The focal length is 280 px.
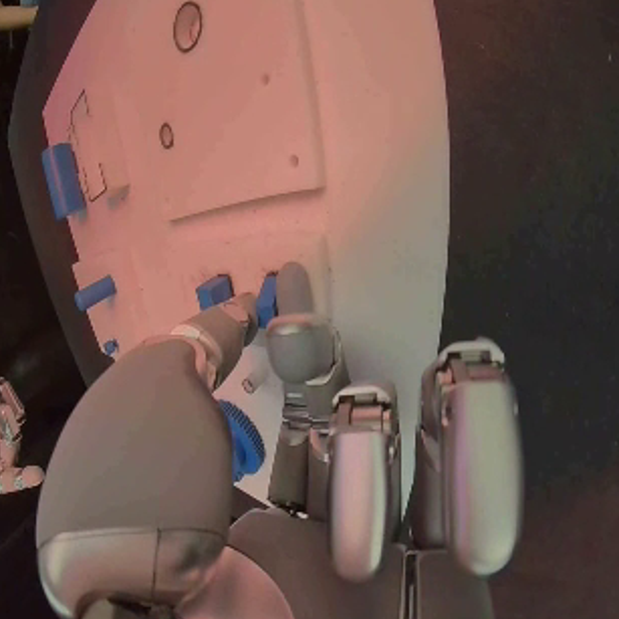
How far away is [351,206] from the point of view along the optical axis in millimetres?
112

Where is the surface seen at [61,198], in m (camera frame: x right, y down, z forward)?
(-0.227, -0.095, 0.185)

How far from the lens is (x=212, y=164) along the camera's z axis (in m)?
0.128

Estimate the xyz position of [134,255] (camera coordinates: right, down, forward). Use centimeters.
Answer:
(-13.9, -3.9, 19.1)

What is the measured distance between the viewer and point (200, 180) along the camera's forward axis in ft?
0.442

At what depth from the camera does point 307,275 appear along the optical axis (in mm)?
126

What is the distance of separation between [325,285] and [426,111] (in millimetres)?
71

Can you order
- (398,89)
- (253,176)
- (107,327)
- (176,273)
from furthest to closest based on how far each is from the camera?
(107,327)
(176,273)
(253,176)
(398,89)

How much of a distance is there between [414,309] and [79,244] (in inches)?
13.15

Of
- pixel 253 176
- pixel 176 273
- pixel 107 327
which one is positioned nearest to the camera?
pixel 253 176

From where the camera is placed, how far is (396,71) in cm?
8.6

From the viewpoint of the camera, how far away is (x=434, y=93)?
0.275 feet

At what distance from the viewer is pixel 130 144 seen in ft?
0.501

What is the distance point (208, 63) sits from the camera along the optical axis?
109 mm

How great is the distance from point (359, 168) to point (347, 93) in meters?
0.024

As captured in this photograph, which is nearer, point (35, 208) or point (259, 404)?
point (259, 404)

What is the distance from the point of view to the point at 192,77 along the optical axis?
0.116m

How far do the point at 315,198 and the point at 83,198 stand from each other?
243 mm

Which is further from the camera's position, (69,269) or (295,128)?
(69,269)

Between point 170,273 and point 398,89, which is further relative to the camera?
point 170,273

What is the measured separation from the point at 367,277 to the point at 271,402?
0.096 metres

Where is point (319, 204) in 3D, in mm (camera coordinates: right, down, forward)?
(5, -36, 117)

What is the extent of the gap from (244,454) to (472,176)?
0.195 meters
